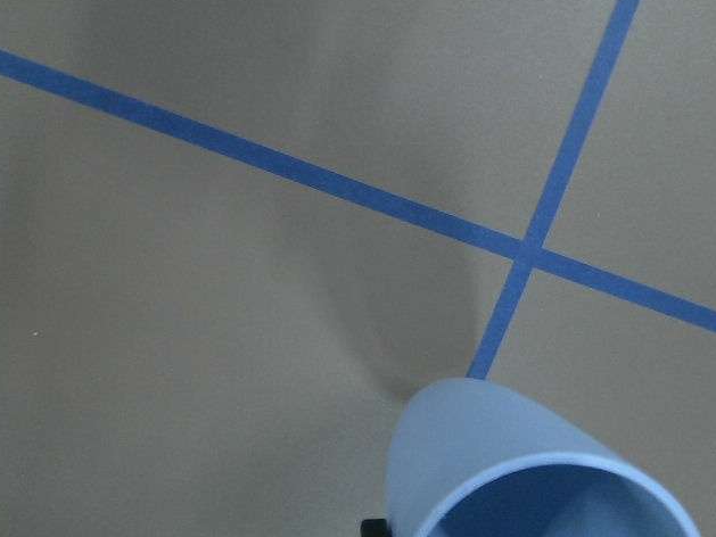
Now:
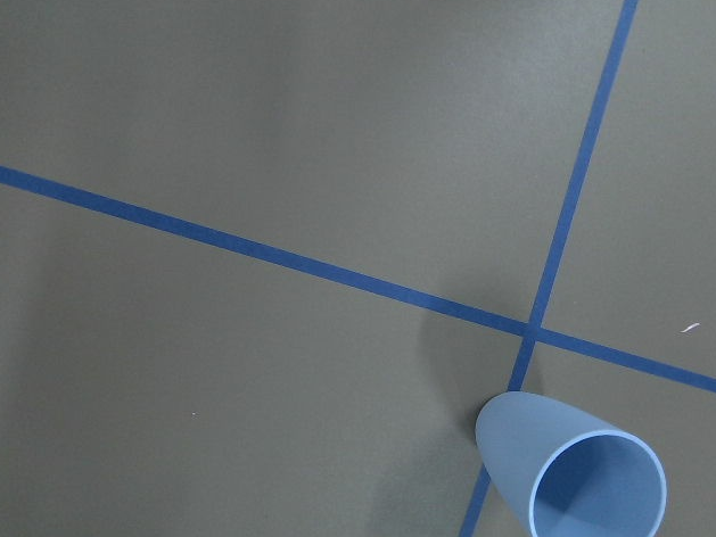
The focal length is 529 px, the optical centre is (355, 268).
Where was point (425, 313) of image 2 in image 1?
[367, 215]
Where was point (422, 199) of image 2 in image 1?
[371, 37]
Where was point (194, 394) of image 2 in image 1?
[32, 306]
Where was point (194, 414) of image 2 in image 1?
[34, 333]
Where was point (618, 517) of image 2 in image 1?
out of view
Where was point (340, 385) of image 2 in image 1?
[240, 309]
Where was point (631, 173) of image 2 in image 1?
[711, 15]
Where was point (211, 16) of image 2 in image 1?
out of view
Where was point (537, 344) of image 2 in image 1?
[535, 272]
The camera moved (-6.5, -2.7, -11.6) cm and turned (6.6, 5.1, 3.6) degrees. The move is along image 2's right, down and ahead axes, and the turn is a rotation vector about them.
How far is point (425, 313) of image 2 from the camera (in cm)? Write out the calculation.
Same point in image 1: (367, 215)
Lens distortion: small
Corrected for the turn = (367, 215) rotated by (-6.6, -5.1, -3.6) degrees = (318, 277)
Disparity in x = 318 - 425 = -107 px
Pixels from centre = 318 - 355 = -37 px
Depth = (focal length · move right - pixels from centre · move ahead) / disparity = (529 · (-6.5) - (-37) · (-11.6)) / (-107) = (-3438.5 - 429.2) / (-107) = -3867.7 / (-107) = 36.1 cm
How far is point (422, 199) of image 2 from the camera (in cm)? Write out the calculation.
Same point in image 1: (371, 37)
Lens distortion: small
Corrected for the turn = (371, 37) rotated by (-6.6, -5.1, -3.6) degrees = (312, 107)
Disparity in x = 312 - 422 = -110 px
Pixels from centre = 312 - 355 = -43 px
Depth = (focal length · move right - pixels from centre · move ahead) / disparity = (529 · (-6.5) - (-43) · (-11.6)) / (-110) = (-3438.5 - 498.8) / (-110) = -3937.3 / (-110) = 35.8 cm
